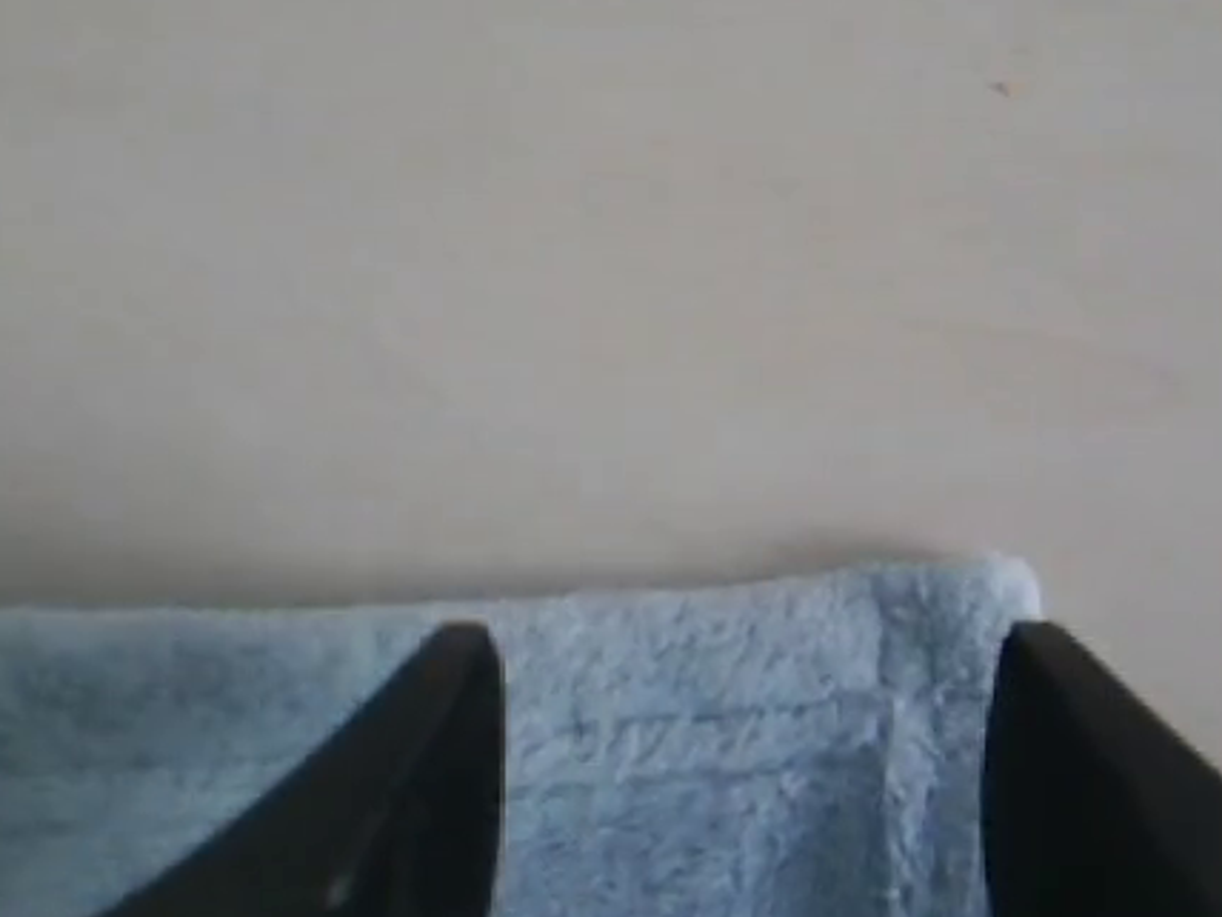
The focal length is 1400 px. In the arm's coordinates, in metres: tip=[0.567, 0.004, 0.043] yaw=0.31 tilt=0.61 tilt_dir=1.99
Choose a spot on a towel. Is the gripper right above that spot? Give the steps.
Towel: pixel (740, 887)
Going straight down, the gripper lands at: (768, 718)
Offset right in the picture ≈ -0.002 m
Offset up in the picture ≈ -0.017 m
Picture right, in the arm's axes = (cos(yaw), sin(yaw)) = (cos(0.31), sin(0.31)) = (0.952, 0.305)
Picture up, in the arm's axes = (-sin(yaw), cos(yaw)) = (-0.305, 0.952)
Move = offset right × picture right + offset up × picture up = -0.002 × (0.952, 0.305) + (-0.017) × (-0.305, 0.952) = (0.003, -0.017) m
New position = tip + move = (0.567, 0.004) + (0.003, -0.017) = (0.570, -0.013) m
Length of the move = √(0.003² + (-0.017)²) = 0.017 m
Lined up (within 0.02 m)? 0.017 < 0.02, so yes
